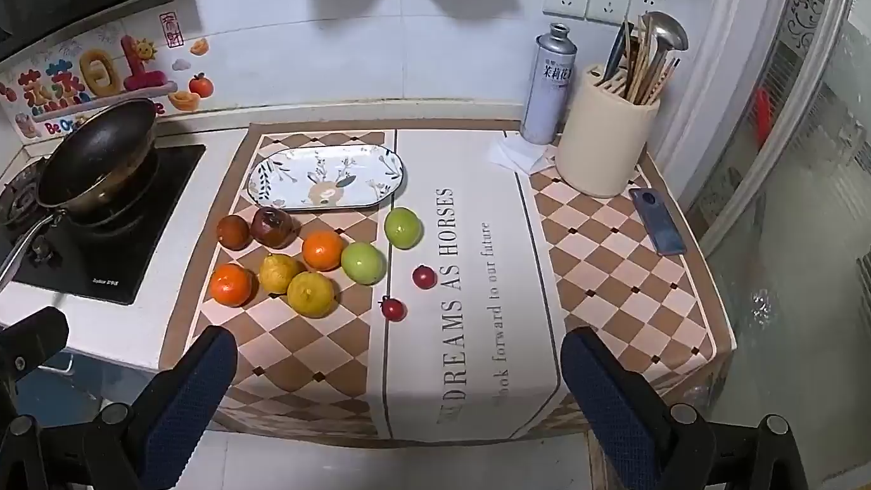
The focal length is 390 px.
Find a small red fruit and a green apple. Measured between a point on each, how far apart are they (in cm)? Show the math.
Small red fruit: pixel (424, 277), depth ≈ 54.5 cm
Green apple: pixel (402, 228), depth ≈ 57.5 cm
Difference in the image plane ≈ 7.4 cm
Depth difference = 57.5 - 54.5 = 3.0 cm
Total distance = √(difference in the image plane² + depth difference²) = √(7.4² + 3.0²) = 8.0 cm
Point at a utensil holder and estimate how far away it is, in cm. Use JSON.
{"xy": [607, 130], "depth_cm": 56.2}
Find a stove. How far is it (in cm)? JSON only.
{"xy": [100, 257], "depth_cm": 58.7}
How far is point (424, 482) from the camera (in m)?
0.980
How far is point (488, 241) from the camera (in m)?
0.603
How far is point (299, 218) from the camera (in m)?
0.645
